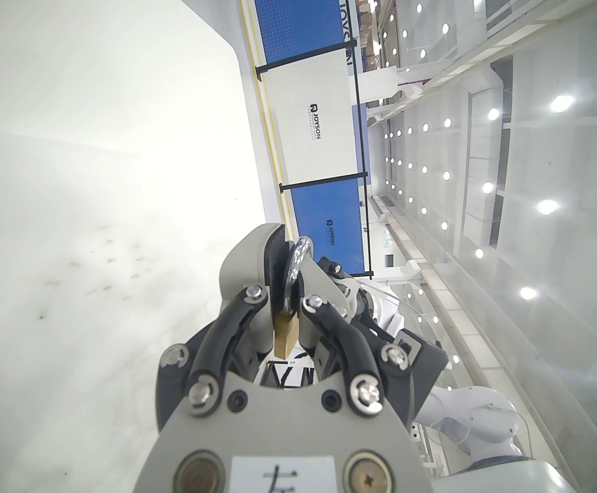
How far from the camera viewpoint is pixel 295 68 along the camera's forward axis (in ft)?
7.699

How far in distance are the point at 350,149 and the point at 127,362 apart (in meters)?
2.871

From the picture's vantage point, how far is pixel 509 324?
5.496 metres

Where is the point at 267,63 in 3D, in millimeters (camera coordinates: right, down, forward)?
(-273, -2015, 2381)

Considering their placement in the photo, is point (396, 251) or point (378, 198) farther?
point (378, 198)

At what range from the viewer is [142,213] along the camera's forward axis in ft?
0.775

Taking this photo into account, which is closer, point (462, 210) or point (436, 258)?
point (462, 210)

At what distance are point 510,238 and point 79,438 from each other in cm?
775.0

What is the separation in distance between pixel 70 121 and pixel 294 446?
26.5cm

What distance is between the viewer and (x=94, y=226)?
0.612ft

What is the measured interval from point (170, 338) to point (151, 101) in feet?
0.933

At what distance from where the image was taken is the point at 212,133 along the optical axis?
38.1 centimetres

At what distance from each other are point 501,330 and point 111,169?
845.6 cm

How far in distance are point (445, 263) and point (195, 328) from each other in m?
9.191

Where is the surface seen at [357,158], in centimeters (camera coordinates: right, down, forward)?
(80.8, -107.2, 268.9)

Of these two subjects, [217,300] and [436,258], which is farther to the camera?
[436,258]

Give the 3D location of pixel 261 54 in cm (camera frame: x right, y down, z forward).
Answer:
(-33.2, -209.5, 234.9)

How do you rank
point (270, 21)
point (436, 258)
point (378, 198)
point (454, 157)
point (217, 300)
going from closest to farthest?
point (217, 300) < point (270, 21) < point (454, 157) < point (436, 258) < point (378, 198)

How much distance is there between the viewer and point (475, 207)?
635.5 centimetres

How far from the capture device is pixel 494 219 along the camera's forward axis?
19.209 feet

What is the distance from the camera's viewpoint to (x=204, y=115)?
1.180 feet

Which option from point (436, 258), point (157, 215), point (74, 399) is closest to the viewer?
point (74, 399)

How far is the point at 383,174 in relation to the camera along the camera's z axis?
9532mm
